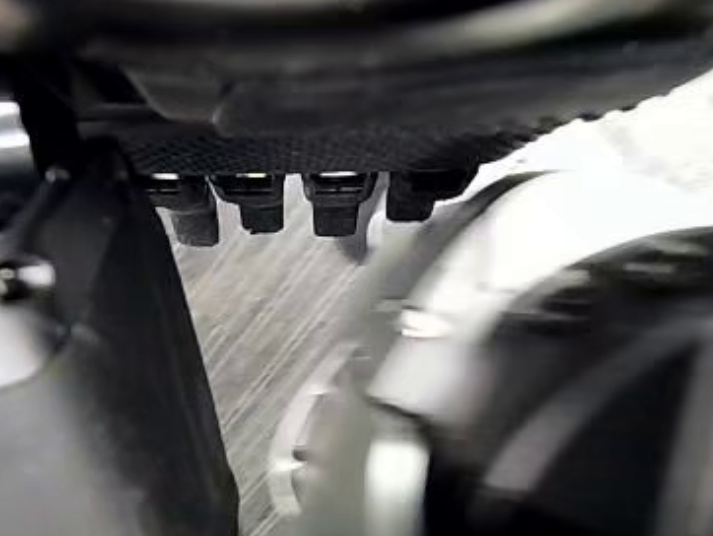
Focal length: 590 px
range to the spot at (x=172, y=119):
6.5 cm
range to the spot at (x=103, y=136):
6.6 cm
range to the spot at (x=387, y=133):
7.3 cm
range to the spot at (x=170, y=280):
7.1 cm
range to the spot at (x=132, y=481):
5.3 cm
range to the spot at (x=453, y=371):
16.7 cm
